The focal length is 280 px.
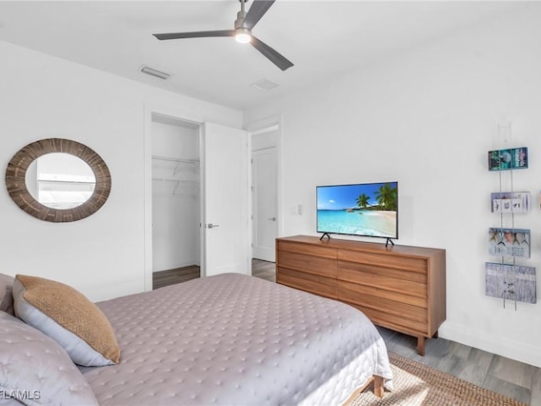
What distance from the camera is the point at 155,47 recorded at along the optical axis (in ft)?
8.92

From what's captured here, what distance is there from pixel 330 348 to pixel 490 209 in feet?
6.13

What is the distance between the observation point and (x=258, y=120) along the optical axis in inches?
169

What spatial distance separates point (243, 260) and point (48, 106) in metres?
2.96

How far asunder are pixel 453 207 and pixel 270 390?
2221mm

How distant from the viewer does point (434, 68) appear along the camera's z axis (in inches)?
101

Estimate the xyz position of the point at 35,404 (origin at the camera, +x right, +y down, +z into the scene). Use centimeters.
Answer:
(-65, 56, 80)

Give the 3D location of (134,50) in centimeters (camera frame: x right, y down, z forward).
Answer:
(-131, -148, 277)

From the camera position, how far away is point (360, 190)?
9.34ft

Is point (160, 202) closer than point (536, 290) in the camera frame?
No

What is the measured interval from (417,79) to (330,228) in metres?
1.73

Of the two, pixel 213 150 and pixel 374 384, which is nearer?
pixel 374 384

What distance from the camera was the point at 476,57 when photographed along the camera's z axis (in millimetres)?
2334

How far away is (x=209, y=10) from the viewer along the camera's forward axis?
217 centimetres

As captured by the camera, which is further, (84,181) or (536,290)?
(84,181)

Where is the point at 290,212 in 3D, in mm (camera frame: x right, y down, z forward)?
(272, 126, 3872)

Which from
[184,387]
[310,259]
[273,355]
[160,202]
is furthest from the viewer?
[160,202]

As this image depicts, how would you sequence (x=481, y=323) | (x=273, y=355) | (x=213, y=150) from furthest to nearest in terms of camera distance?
(x=213, y=150) → (x=481, y=323) → (x=273, y=355)

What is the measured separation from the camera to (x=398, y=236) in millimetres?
2774

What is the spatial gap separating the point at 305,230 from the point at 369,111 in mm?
1617

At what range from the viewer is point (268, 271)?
4.95 m

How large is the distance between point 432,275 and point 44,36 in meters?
3.91

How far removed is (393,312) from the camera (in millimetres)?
2390
